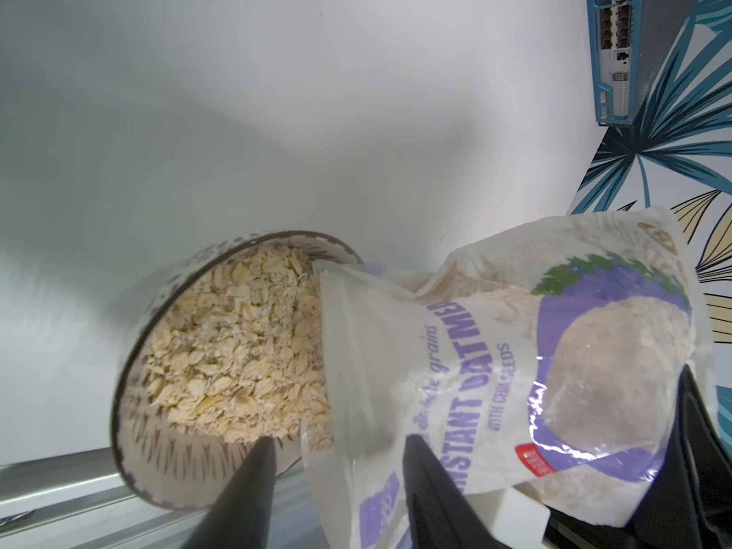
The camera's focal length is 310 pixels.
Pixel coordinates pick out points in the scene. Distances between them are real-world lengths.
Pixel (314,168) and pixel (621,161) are 66.5 centimeters apart.
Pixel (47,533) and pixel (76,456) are 3.7 centimeters apart.
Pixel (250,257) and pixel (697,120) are 75.7 centimeters apart.
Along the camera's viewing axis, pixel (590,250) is 14.0 centimeters out.
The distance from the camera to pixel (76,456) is 13.3 centimeters.
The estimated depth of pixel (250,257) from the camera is 11.5 centimeters.
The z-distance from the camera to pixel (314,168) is 16.4 centimeters.
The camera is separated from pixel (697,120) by 54.9 centimeters.
